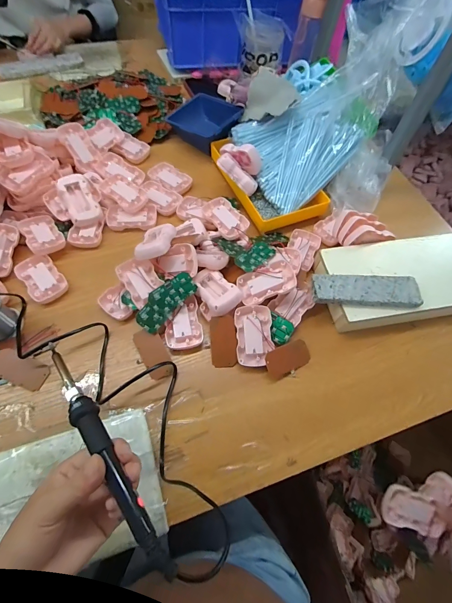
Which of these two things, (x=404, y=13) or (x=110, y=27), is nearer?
(x=404, y=13)

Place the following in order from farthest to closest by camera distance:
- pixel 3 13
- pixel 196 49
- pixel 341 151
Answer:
pixel 3 13 → pixel 196 49 → pixel 341 151

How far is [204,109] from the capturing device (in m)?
0.69

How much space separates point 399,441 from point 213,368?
1.08 m

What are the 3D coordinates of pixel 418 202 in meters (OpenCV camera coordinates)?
(0.418, -0.216, 0.644)

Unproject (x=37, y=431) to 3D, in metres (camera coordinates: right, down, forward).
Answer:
(-0.240, 0.165, 0.377)

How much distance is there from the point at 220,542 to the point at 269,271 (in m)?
0.39

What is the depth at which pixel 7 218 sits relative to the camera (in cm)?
52.0

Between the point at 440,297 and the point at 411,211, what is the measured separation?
25.6cm

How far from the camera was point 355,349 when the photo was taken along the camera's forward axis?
46.1 centimetres

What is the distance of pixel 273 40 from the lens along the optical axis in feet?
2.32

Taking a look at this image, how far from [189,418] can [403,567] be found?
3.237 feet

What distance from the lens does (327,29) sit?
2.122ft

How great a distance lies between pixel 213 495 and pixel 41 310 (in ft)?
1.18

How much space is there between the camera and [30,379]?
40.4 cm

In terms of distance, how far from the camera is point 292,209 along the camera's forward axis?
0.55 m

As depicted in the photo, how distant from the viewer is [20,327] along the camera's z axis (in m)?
0.43

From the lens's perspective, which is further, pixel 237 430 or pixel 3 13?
pixel 3 13

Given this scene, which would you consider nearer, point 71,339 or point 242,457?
point 242,457

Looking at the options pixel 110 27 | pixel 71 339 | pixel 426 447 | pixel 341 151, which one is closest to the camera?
pixel 71 339

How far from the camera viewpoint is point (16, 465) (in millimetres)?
351

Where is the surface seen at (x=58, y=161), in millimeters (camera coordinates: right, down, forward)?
(-324, -270, 571)

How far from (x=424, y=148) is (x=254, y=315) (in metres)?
1.32
